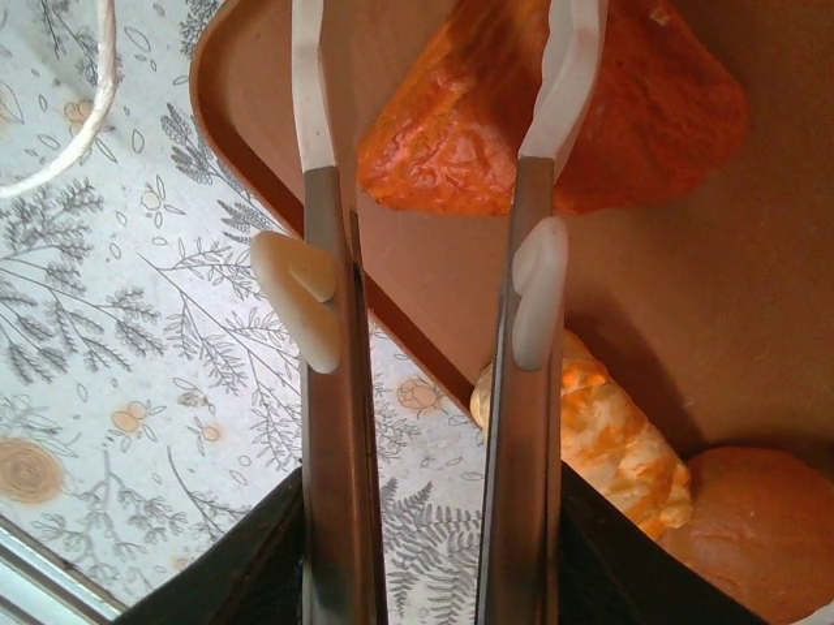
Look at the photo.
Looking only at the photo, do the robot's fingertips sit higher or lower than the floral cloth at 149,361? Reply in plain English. The robot's fingertips are lower in the photo.
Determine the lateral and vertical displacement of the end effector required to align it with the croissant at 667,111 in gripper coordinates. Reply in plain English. The alignment correction needed for the croissant at 667,111 in the gripper frame is 84 mm right and 57 mm up.
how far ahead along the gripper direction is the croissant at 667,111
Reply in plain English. I'd say 118 mm.
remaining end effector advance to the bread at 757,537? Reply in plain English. The bread at 757,537: 83 mm.
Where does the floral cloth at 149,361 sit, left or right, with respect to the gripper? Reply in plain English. Pretty sure it's left.
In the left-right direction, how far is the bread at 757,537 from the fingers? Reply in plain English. Something like 147 mm right.
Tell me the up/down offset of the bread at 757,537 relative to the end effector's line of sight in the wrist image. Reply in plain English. Go 115 mm down.
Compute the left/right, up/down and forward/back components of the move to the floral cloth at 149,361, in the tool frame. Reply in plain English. Move 131 mm left, 56 mm down and 134 mm forward.
